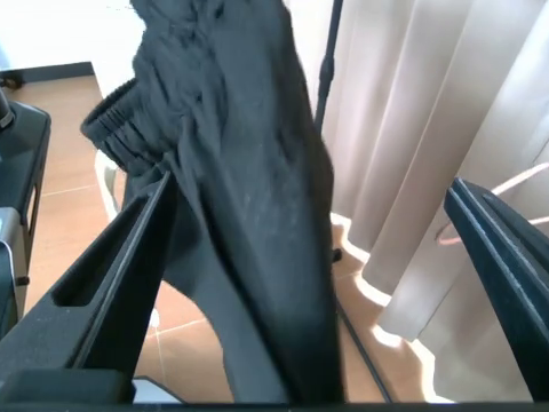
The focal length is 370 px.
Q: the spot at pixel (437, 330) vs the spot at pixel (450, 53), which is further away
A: The spot at pixel (437, 330)
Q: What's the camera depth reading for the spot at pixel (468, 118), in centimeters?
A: 83.2 cm
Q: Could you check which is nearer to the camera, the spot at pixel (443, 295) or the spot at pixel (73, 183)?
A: The spot at pixel (443, 295)
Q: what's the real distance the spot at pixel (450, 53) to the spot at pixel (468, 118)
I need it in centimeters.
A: 15.9 cm
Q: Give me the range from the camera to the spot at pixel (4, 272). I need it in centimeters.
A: 39.3 cm
